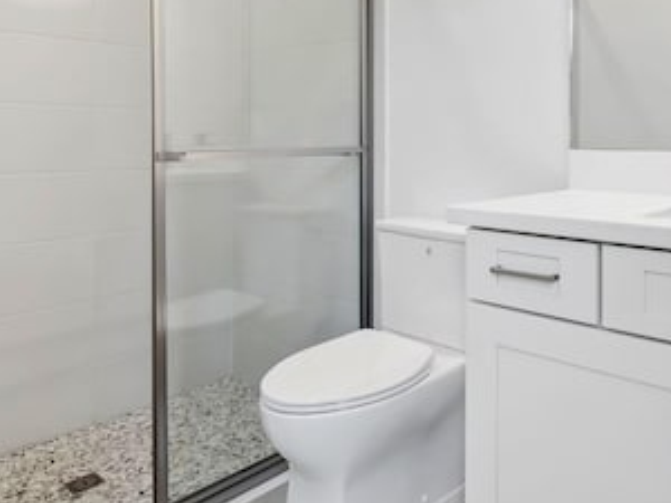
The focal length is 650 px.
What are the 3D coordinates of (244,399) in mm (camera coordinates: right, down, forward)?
(-259, 442, 2201)

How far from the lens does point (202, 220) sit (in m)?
1.98

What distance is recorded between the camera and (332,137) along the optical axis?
220 centimetres

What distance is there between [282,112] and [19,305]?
1097 millimetres

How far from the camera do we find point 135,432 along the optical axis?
2579 millimetres

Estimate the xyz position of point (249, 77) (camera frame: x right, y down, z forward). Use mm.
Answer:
(-252, -535, 1983)

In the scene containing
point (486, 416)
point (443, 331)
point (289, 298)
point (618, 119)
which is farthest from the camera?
point (289, 298)

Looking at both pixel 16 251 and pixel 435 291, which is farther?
pixel 16 251

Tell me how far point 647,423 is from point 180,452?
138 cm

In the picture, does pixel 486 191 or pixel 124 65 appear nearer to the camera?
pixel 486 191

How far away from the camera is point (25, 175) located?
2349 millimetres

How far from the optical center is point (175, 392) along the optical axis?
6.56 ft

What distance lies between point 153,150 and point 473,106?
3.00 ft

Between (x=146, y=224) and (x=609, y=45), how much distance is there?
180 centimetres

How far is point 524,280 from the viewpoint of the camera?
1.20 metres

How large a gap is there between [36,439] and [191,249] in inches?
39.7

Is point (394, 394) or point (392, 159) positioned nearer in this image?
point (394, 394)

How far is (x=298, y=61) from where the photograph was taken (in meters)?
2.10

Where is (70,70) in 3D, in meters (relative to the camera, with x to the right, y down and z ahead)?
(-0.90, -0.64, 2.37)

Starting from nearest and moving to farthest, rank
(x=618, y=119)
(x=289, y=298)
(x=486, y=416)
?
(x=486, y=416)
(x=618, y=119)
(x=289, y=298)

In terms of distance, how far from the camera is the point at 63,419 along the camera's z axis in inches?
101

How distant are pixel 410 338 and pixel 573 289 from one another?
0.90 meters

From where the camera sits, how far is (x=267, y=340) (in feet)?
7.31
